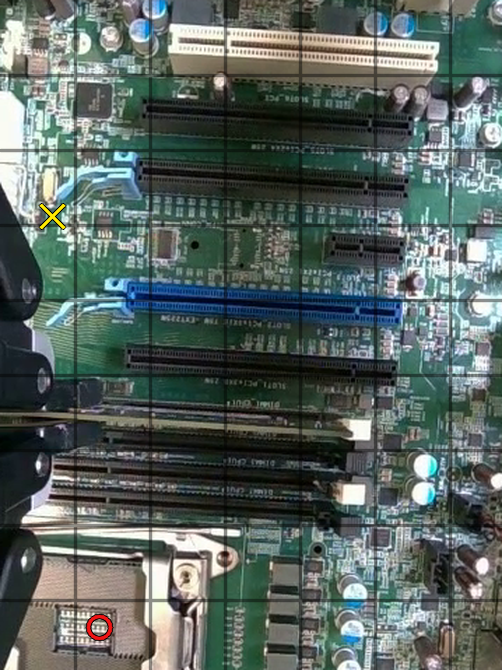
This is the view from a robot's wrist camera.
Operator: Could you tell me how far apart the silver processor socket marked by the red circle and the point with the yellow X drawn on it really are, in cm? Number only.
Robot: 14.2
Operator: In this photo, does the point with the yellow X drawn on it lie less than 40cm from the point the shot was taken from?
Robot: Yes.
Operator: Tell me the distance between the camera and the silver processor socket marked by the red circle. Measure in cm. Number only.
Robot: 18.2
